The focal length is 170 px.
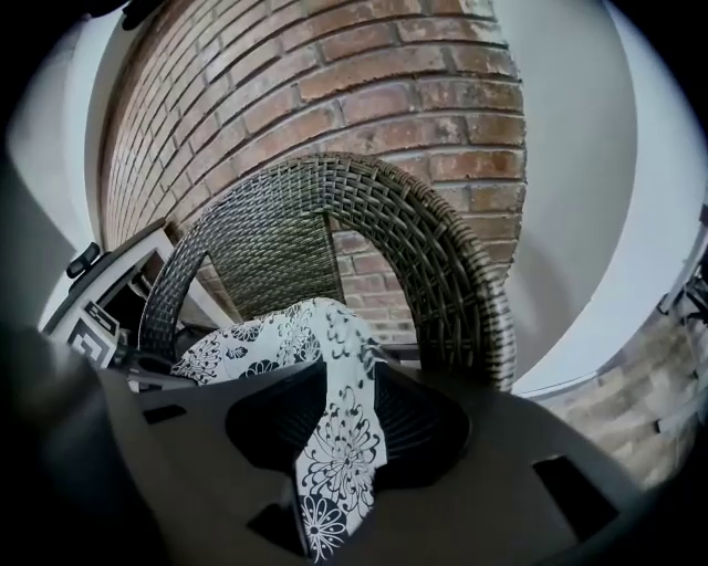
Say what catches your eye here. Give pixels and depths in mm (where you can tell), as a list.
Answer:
- red brick wall (366, 77)
- chair (444, 254): 96 mm
- cushion (277, 332)

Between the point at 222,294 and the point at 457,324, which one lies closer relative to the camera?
the point at 457,324

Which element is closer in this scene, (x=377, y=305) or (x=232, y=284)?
(x=232, y=284)

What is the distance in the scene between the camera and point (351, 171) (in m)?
0.16

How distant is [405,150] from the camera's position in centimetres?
21.9

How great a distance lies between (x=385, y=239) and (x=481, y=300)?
0.326 feet

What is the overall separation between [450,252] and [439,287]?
0.02m

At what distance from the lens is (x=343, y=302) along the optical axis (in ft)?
0.98

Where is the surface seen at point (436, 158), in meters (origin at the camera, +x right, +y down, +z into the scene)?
(0.137, -0.202, 0.215)

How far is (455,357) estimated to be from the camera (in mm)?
105

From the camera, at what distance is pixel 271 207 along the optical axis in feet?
0.84

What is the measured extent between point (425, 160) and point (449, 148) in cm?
4.5

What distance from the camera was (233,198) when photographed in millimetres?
263

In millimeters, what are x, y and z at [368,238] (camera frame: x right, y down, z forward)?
(19, -49, 176)

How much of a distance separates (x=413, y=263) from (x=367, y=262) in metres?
0.25

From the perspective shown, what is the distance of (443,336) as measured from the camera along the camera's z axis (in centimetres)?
10.1

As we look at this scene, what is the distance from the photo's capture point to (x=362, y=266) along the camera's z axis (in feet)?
1.27
